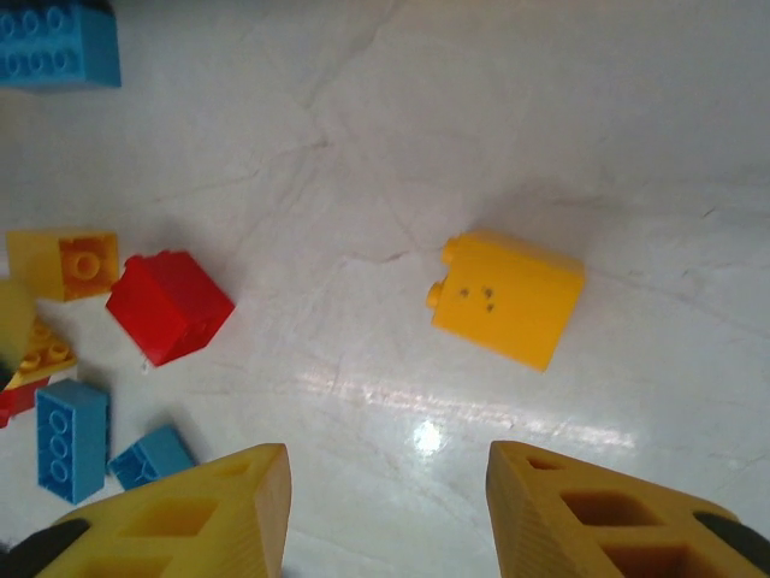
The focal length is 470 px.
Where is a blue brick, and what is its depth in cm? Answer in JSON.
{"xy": [73, 410], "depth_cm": 24.9}
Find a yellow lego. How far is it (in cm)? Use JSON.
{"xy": [509, 292], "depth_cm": 14.3}
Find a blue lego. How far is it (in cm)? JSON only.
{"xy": [57, 45], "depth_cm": 21.2}
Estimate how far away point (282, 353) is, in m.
0.219
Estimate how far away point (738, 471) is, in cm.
15.7
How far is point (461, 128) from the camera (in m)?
0.170
